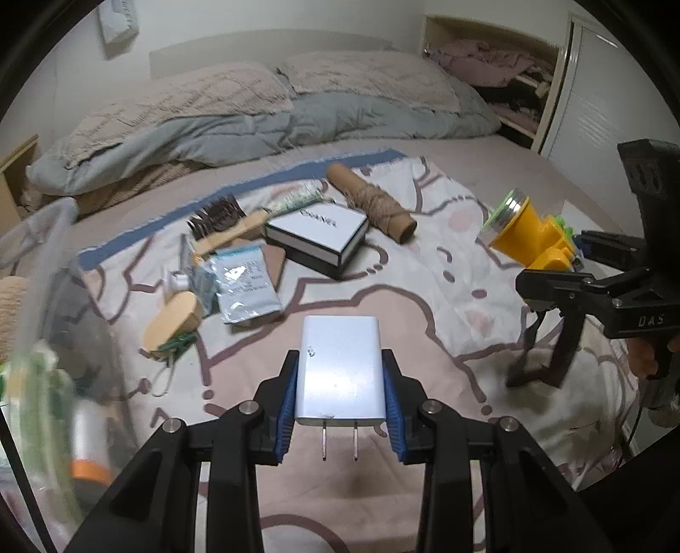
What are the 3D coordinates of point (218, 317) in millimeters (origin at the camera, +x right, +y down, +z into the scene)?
(-143, 30, 291)

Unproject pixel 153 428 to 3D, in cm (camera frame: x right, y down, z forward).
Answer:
(-19.6, 14.5, 19.8)

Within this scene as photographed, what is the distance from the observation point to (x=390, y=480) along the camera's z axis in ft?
0.60

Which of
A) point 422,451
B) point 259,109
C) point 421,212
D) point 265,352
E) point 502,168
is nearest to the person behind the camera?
point 422,451

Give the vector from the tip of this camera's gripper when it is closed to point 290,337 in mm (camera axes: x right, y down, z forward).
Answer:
(-51, 15, 150)

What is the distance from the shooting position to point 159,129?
0.43 metres

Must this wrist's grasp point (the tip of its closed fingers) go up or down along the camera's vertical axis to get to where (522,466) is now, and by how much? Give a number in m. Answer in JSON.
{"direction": "down", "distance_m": 0.017}

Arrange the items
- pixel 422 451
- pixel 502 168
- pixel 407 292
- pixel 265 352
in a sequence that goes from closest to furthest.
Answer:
pixel 422 451 → pixel 265 352 → pixel 407 292 → pixel 502 168

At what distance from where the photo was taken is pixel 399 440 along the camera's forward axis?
0.236 feet

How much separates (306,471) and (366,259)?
0.27 meters

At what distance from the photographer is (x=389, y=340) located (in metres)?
0.28

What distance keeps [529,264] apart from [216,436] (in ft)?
0.64

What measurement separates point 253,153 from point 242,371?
56.2 centimetres

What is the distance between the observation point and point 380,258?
1.191 feet

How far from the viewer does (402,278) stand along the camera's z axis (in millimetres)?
341

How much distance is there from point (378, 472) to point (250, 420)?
17.8cm

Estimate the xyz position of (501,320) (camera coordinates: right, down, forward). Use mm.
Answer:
(221, 39, 302)

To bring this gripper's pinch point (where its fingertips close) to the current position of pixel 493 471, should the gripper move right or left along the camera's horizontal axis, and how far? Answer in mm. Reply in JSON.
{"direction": "right", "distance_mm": 47}

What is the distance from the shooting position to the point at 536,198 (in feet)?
1.79

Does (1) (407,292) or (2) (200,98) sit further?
(2) (200,98)

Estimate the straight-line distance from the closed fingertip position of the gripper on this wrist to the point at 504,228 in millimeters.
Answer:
130

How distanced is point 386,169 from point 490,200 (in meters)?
0.27

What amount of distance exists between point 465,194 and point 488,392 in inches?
15.48

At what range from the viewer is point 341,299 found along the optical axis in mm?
314

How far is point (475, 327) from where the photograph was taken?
295mm

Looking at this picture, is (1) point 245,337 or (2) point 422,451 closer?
(2) point 422,451

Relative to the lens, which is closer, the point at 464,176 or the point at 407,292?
the point at 407,292
